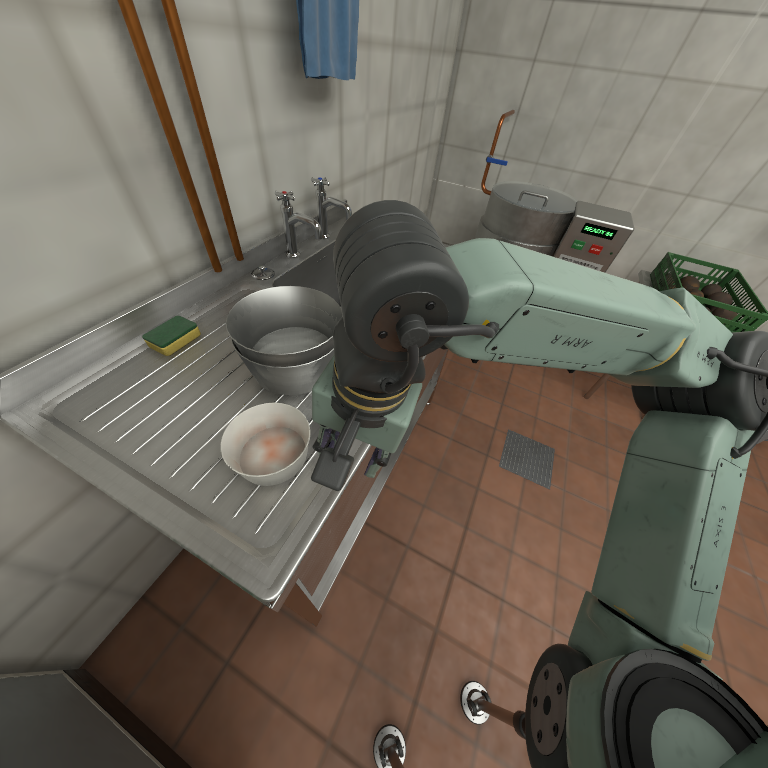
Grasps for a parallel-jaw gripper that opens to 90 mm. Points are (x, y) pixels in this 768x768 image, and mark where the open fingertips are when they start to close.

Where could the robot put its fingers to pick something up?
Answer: [[272, 468], [294, 487]]

